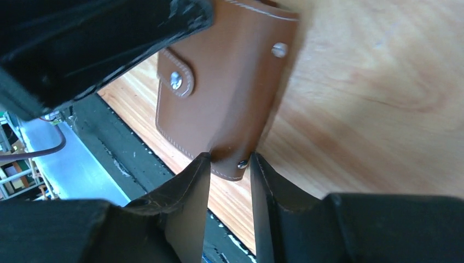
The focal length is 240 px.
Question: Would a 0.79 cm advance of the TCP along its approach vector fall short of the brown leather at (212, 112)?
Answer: yes

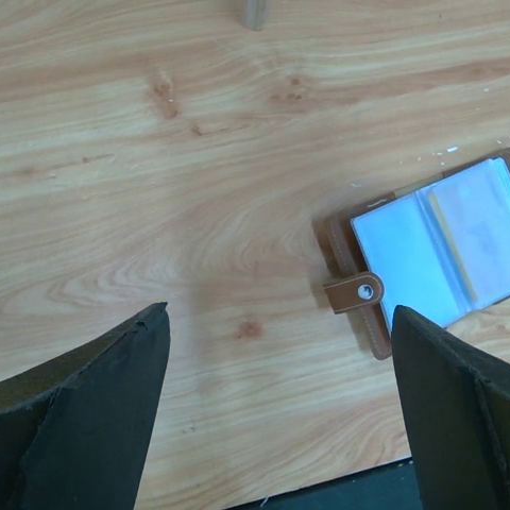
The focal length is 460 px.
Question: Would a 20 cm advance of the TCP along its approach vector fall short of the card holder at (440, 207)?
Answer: no

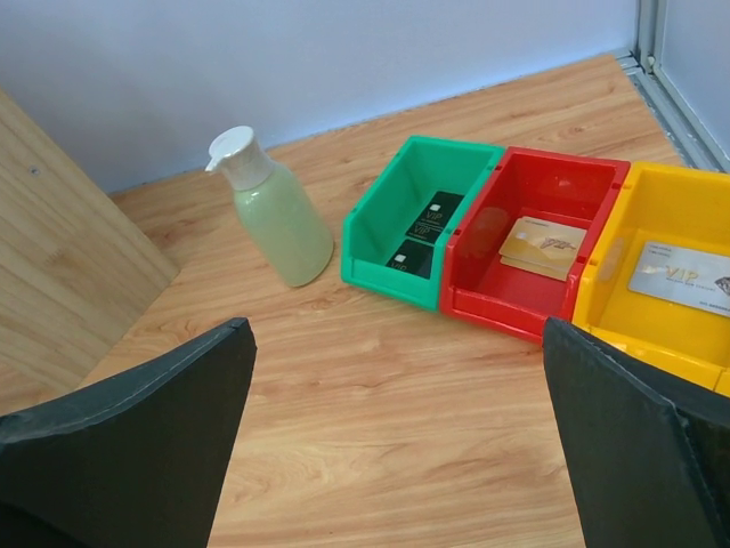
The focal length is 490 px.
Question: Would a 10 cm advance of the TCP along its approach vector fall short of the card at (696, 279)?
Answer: yes

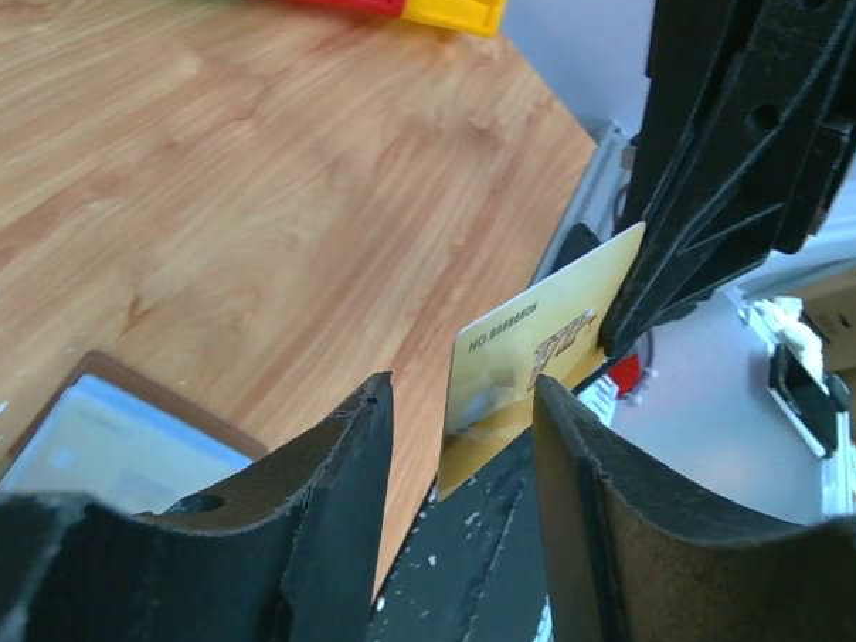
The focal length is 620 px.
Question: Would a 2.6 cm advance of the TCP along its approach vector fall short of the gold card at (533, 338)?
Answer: no

